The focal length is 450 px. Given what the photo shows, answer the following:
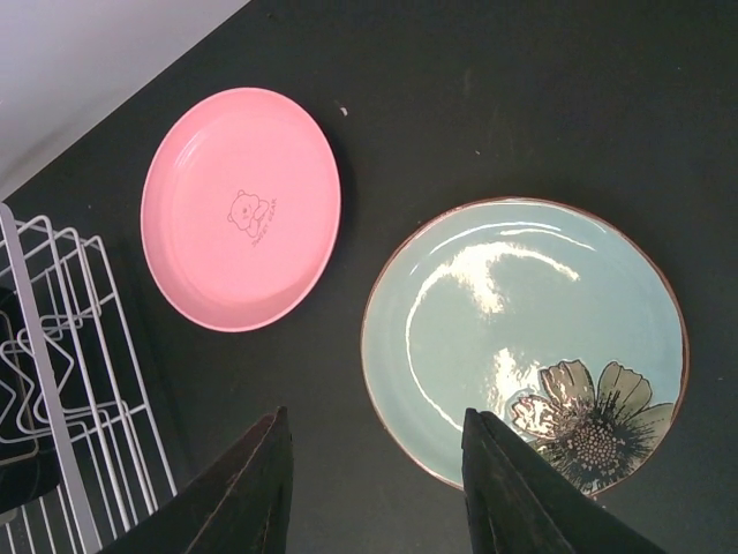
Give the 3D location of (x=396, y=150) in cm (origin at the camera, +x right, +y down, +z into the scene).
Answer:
(2.4, -9.8, 34.5)

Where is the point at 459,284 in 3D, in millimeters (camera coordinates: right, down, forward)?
(66, 4, 315)

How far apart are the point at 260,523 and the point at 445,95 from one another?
1.051 ft

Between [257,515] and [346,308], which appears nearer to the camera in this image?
[257,515]

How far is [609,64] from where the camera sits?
29.1cm

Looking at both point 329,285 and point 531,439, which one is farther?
point 329,285

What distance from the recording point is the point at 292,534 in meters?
0.37

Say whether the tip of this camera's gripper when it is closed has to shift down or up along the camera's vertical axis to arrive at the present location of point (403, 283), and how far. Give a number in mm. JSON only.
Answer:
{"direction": "up", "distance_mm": 30}

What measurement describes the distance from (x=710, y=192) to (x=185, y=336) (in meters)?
0.42

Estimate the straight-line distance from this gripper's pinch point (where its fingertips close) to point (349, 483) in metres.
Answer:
0.29

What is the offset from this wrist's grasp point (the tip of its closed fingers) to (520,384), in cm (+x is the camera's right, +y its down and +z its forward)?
(10.1, 3.7, 20.4)

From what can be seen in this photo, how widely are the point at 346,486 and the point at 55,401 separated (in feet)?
0.74

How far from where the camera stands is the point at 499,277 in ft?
1.00

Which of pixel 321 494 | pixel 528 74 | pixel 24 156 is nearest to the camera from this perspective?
pixel 528 74

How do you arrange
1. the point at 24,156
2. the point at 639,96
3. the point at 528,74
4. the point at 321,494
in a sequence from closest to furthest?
the point at 639,96
the point at 528,74
the point at 321,494
the point at 24,156

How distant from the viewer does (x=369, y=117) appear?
35.4 cm

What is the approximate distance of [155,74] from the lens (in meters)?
0.44

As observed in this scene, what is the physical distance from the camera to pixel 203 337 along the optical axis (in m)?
0.41

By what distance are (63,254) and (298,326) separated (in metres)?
0.30

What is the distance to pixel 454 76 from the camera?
0.33 metres

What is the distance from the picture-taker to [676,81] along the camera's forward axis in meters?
0.28

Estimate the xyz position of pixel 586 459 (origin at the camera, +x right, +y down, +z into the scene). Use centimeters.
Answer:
(13.7, 11.2, 27.7)

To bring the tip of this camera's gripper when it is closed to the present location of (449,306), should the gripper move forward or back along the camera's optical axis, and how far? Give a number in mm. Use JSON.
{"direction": "forward", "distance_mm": 223}

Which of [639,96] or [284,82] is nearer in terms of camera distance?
[639,96]

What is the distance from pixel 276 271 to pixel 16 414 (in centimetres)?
27.0

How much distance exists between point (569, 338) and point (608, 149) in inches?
4.93

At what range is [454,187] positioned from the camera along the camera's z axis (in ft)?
1.07
